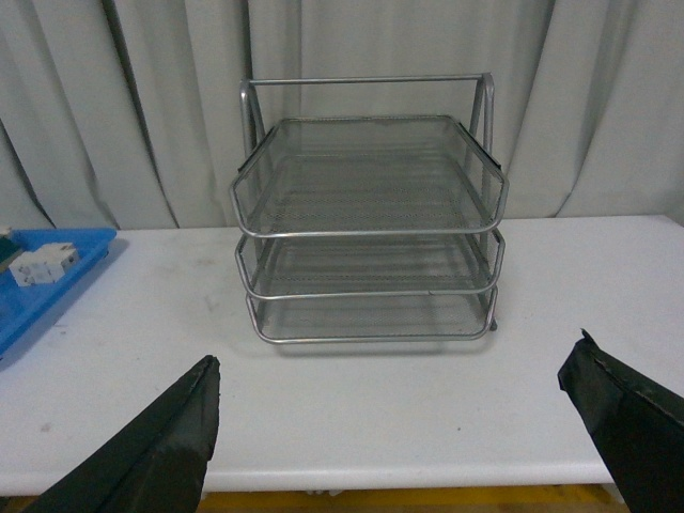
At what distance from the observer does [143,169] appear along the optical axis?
2.279 ft

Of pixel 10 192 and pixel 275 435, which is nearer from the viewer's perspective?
pixel 275 435

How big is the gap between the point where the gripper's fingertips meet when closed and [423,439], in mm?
323

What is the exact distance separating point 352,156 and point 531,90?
0.930 ft

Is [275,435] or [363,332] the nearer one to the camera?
[275,435]

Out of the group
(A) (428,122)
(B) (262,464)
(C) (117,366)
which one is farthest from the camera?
(A) (428,122)

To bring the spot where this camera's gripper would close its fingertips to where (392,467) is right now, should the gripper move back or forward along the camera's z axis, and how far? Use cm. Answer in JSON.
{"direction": "forward", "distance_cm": 26.3}

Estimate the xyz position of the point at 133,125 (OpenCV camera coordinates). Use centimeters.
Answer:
(-32.5, -21.1, 65.6)

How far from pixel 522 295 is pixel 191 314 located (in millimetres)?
439

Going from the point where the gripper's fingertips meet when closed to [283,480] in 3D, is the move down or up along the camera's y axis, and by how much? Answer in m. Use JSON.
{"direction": "down", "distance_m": 0.163}

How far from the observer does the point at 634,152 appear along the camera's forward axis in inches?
26.12

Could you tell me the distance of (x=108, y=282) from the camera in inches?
24.75

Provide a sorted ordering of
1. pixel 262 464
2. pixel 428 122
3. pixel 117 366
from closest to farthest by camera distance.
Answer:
pixel 262 464 → pixel 117 366 → pixel 428 122

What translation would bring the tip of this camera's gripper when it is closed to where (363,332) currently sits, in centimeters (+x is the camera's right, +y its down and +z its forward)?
(1.8, 6.4, 41.5)

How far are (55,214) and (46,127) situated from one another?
16.2 centimetres

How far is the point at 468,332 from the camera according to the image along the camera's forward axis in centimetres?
50.9

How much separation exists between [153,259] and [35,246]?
0.747 ft

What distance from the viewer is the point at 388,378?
450mm

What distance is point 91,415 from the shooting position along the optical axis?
42.3 centimetres

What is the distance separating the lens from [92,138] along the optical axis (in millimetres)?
662

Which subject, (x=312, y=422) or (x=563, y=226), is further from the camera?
(x=563, y=226)

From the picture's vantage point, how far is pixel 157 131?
655mm

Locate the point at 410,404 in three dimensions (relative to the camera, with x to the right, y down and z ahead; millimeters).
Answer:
(68, 141, 420)

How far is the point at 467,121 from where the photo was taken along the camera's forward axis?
2.121ft

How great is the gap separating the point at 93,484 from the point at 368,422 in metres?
0.367

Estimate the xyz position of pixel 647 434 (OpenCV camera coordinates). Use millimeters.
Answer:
(56, 32, 77)

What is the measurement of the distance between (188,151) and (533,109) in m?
0.539
